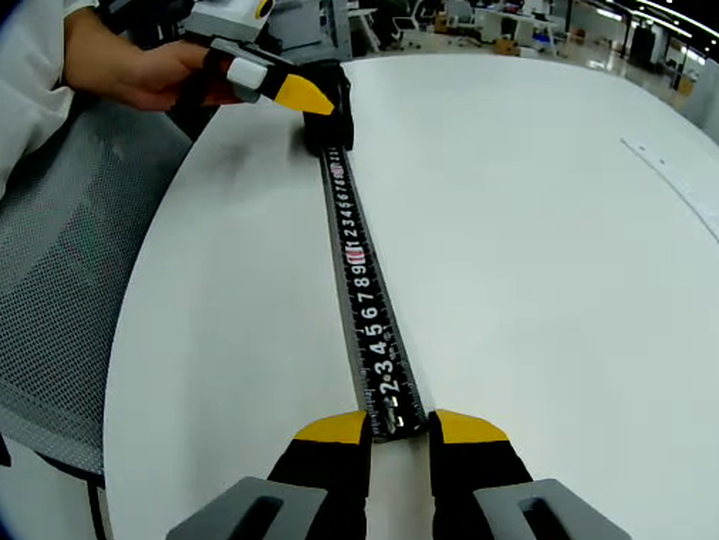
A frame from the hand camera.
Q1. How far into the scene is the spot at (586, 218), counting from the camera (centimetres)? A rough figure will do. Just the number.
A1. 18

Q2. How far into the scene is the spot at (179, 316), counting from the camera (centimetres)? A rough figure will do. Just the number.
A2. 18

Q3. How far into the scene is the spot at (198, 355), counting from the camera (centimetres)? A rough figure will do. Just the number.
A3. 16

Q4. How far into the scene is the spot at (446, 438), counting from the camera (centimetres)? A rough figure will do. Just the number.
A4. 8

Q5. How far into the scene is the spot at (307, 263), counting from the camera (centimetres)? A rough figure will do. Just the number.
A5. 19

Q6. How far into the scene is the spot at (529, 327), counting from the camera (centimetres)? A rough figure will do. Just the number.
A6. 14

